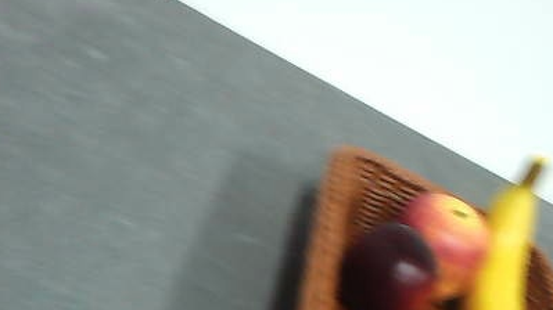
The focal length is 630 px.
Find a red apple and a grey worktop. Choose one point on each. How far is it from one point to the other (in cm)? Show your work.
Red apple: at (452, 234), depth: about 41.2 cm
Grey worktop: at (36, 301), depth: about 30.3 cm
Offset across the image: about 22.7 cm
Depth offset = 41.2 - 30.3 = 10.9 cm
Straight-line distance = sqrt(offset across the image^2 + depth offset^2) = sqrt(22.7^2 + 10.9^2) = 25.2 cm
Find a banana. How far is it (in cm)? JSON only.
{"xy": [501, 301], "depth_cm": 42.0}
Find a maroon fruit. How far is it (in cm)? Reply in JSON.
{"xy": [388, 274], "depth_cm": 37.0}
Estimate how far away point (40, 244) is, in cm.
32.9
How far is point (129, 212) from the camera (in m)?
0.382
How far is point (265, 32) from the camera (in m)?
0.680
